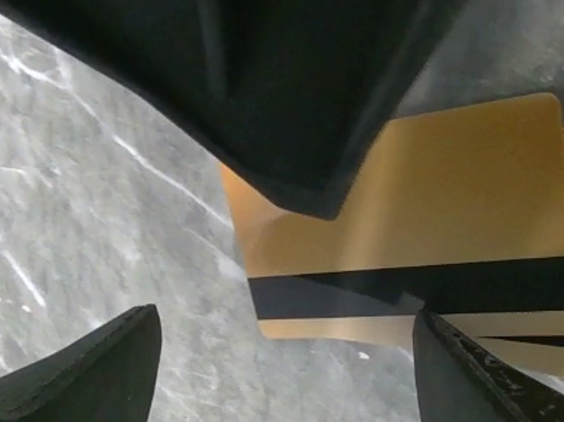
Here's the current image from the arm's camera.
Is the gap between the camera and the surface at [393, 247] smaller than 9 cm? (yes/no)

No

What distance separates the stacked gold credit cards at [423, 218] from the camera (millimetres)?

143 mm

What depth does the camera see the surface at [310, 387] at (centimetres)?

18 cm

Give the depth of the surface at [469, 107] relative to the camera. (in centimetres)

13 cm

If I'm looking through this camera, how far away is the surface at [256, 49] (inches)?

3 in

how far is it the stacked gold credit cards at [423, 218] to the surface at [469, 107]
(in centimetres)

3 cm

